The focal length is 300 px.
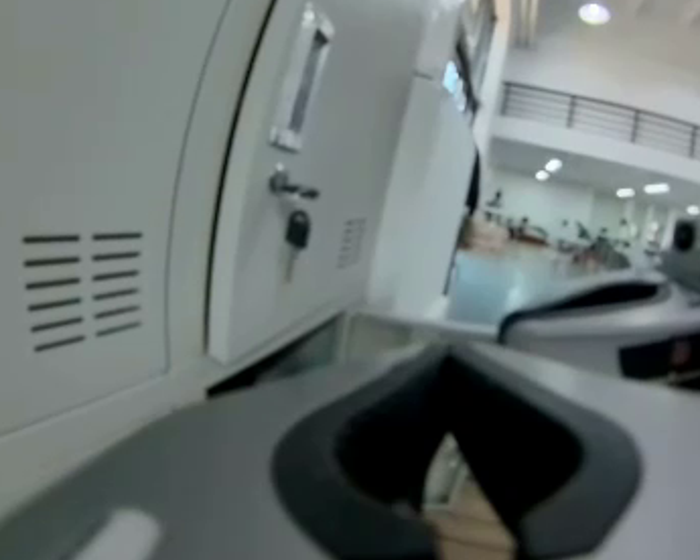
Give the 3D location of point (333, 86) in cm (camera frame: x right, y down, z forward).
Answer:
(-2.3, -17.1, 24.5)

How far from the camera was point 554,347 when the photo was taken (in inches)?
4.36

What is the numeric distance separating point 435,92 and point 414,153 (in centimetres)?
10.1

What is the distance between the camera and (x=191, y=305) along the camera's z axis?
0.224m

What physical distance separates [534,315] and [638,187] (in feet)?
21.161

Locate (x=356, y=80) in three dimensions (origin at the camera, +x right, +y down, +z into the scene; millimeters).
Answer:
(-4, -198, 270)

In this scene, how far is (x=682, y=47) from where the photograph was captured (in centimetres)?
218.8

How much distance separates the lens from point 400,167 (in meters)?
0.434

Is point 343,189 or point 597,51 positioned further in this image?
point 597,51

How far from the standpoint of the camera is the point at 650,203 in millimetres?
3774

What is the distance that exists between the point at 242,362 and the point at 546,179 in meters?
5.892

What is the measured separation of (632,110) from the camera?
131.56 inches

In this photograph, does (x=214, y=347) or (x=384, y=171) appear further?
(x=384, y=171)

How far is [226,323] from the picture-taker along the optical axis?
23.7cm

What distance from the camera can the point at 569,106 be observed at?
391.0 centimetres

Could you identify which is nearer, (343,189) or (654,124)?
(343,189)

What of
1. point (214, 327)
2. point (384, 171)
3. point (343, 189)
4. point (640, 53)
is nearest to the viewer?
point (214, 327)

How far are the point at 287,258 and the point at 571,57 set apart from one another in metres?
6.466

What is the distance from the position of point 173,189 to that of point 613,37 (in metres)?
6.928

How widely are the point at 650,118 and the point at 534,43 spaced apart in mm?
2728

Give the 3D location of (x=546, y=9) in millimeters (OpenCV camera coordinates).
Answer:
(3253, -4742, 3215)

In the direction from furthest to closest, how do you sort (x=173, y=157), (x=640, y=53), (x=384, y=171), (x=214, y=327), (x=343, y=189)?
(x=640, y=53) > (x=384, y=171) > (x=343, y=189) > (x=214, y=327) > (x=173, y=157)

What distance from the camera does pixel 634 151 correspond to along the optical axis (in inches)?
141.46
